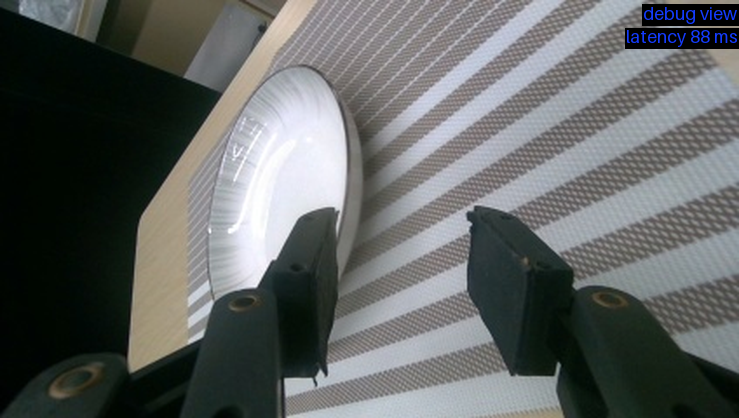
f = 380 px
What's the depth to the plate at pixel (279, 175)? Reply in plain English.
The camera sees the plate at pixel (279, 175) at a depth of 0.289 metres.
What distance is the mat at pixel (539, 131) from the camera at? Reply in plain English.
The camera sees the mat at pixel (539, 131) at a depth of 0.151 metres.
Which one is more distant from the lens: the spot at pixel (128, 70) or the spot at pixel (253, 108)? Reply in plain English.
In this photo, of the spot at pixel (128, 70) and the spot at pixel (253, 108), the more distant one is the spot at pixel (128, 70).
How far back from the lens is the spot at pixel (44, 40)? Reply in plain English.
From where the picture was taken, the spot at pixel (44, 40) is about 1.065 metres away.
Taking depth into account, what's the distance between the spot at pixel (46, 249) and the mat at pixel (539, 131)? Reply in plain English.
The 3D distance between the spot at pixel (46, 249) and the mat at pixel (539, 131) comes to 1.464 metres.
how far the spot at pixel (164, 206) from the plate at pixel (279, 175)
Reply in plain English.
The spot at pixel (164, 206) and the plate at pixel (279, 175) sit about 0.335 metres from each other.
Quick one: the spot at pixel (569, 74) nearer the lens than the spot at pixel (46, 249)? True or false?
True.
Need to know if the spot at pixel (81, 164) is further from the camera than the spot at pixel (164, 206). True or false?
True.
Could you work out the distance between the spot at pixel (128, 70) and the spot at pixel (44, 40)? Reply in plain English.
Measured in 3D, the distance from the spot at pixel (128, 70) to the spot at pixel (44, 40) is 0.202 metres.
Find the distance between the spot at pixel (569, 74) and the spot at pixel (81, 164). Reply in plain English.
The vector from the spot at pixel (569, 74) to the spot at pixel (81, 164) has a length of 1.481 metres.
